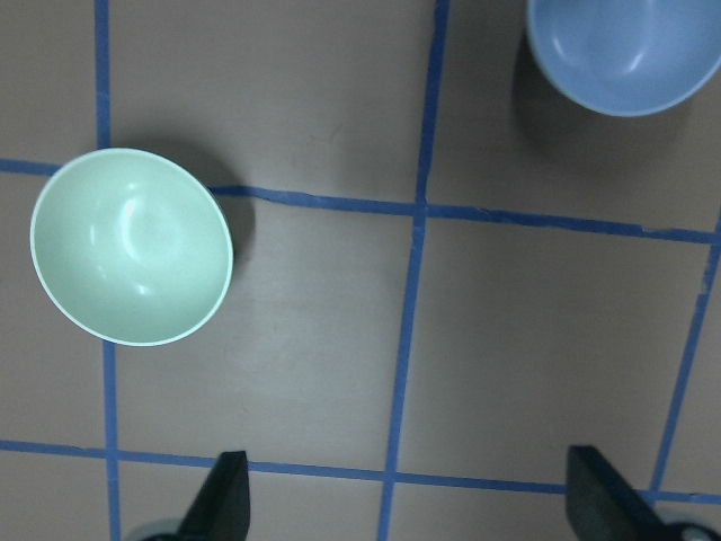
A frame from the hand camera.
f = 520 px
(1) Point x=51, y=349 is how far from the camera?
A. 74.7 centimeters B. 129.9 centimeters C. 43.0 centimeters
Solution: C
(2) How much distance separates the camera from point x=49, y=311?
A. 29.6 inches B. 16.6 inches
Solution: B
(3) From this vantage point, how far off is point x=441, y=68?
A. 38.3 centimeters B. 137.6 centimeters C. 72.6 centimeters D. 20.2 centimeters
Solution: A
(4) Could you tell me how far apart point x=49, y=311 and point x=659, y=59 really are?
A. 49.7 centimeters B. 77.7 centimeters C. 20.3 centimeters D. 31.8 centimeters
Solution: A
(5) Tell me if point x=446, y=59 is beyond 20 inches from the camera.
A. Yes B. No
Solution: B
